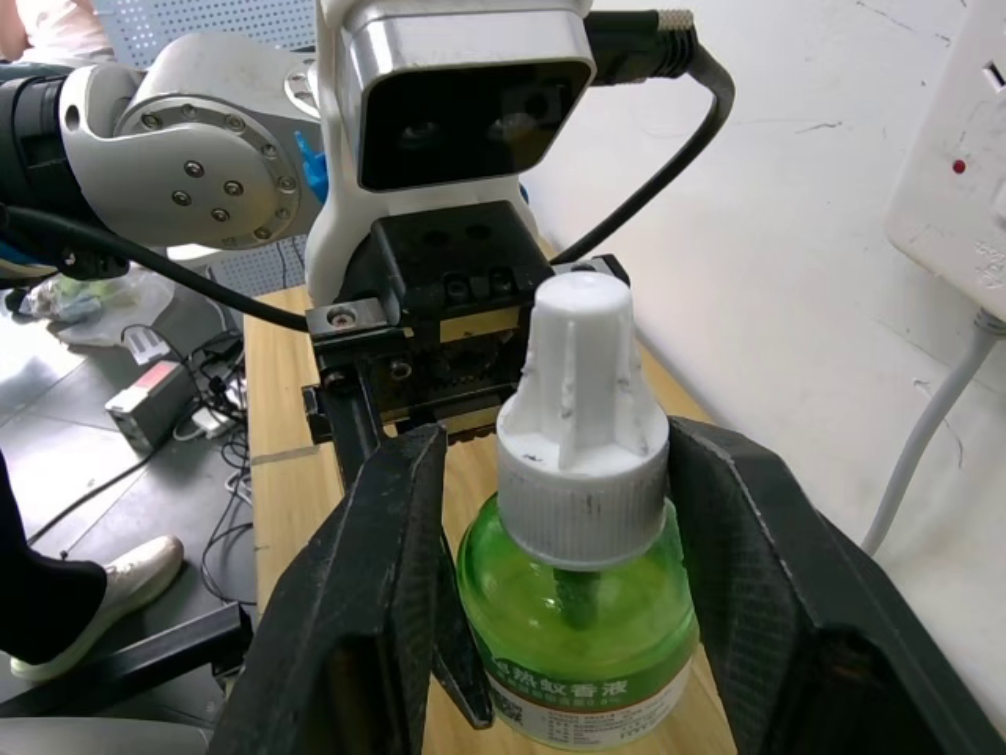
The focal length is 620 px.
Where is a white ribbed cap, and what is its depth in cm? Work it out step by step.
Pixel: (579, 427)
Edge pixels: (583, 271), (583, 570)
Span in pixels = 570 - 271 = 299 px
Physical span ≈ 4.6 cm
Depth = focal length * physical span / span in pixels = 620 * 4.6 / 299 = 9.5 cm
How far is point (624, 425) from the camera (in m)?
0.090
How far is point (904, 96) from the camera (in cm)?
23.0
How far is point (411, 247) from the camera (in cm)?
14.0
